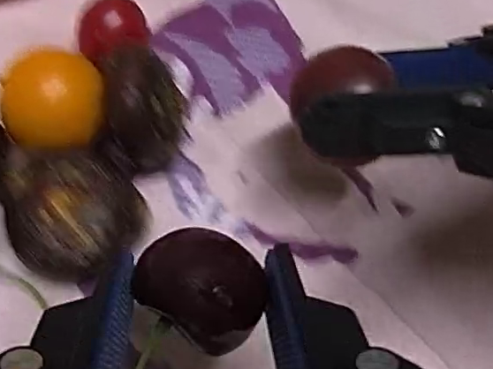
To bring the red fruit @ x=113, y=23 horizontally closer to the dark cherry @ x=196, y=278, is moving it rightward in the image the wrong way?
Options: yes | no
no
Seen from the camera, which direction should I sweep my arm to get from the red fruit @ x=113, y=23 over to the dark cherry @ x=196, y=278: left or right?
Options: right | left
right
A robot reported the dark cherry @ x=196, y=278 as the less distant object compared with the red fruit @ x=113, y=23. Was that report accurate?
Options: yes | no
yes
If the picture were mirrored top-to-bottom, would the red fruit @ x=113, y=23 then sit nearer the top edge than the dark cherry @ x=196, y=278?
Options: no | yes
no
